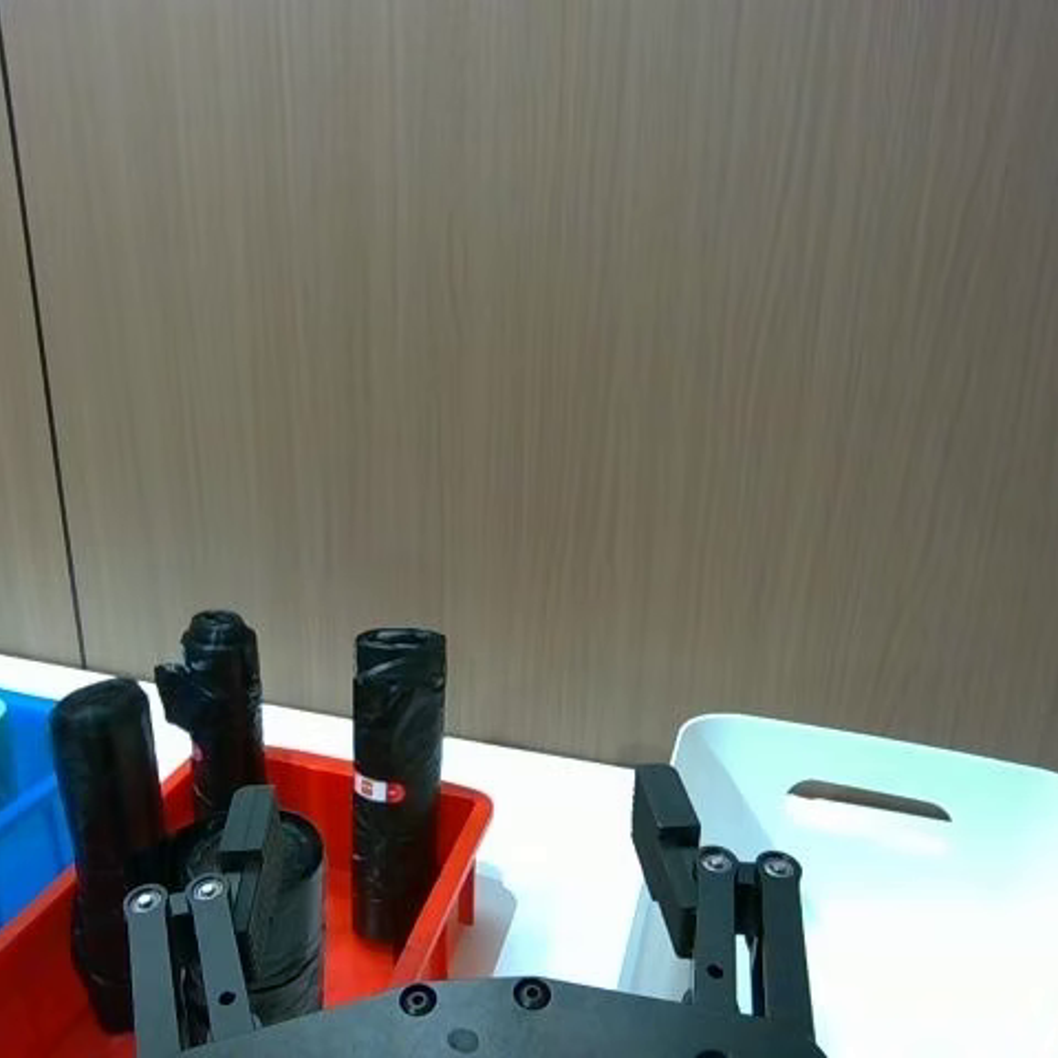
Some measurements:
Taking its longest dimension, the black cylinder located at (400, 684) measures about 163 millimeters.
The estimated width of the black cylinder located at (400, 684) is 41 millimeters.
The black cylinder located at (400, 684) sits 414 millimeters from the camera.
